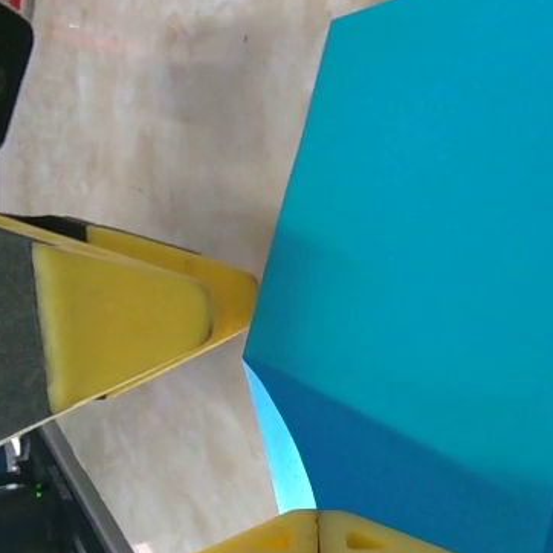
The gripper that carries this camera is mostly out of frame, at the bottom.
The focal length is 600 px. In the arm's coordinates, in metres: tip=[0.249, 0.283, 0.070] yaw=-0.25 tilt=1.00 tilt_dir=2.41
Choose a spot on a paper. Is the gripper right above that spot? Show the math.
Paper: at (480, 232)
Going straight down, the gripper lands at: (439, 502)
Error right in the picture ≈ -0.002 m
Error up in the picture ≈ 0.049 m
Picture right, in the arm's axes = (cos(yaw), sin(yaw)) = (cos(-0.25), sin(-0.25)) = (0.969, -0.247)
Picture up, in the arm's axes = (-sin(yaw), cos(yaw)) = (0.247, 0.969)
Move = error right · picture right + error up · picture up = -0.002 · (0.969, -0.247) + 0.049 · (0.247, 0.969) = (0.010, 0.048) m
Goal = tip + move = (0.249, 0.283) + (0.010, 0.048) = (0.259, 0.331) m
Distance to move = √(0.010² + 0.048²) = 0.049 m
Lined up (within 0.02 m)? 0.049 ≥ 0.02, so no
